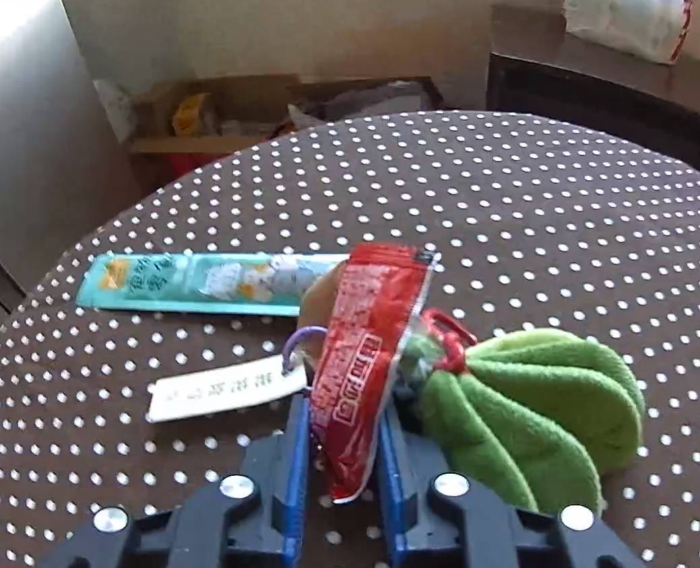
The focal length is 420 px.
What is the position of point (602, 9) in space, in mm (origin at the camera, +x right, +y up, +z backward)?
(462, 504, -524)

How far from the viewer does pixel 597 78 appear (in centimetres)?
46.1

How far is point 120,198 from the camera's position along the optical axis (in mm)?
963

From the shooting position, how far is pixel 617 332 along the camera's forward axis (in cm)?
14.2

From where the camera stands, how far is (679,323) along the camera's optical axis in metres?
0.140

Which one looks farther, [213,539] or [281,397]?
[281,397]

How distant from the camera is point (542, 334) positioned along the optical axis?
122 mm

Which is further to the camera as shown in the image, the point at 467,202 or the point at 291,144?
the point at 291,144

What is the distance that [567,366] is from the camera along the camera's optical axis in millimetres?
111

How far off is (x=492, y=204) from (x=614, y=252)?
0.065 metres

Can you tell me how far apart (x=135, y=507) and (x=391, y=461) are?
9.4 cm

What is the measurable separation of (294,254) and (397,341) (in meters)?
0.088

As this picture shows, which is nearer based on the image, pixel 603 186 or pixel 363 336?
pixel 363 336

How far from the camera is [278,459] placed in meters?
0.086

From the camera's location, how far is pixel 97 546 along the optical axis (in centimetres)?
5.2

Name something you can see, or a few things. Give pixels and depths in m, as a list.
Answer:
- white tag (220, 392): 0.136 m
- brown dotted table (570, 203): 0.190 m
- red snack wrapper (368, 351): 0.108 m
- long teal wrapper (207, 284): 0.166 m
- green leaf-shaped plush (530, 418): 0.097 m

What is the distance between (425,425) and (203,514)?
63mm

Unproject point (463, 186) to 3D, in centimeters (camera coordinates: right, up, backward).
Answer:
(5.8, 5.0, -20.2)
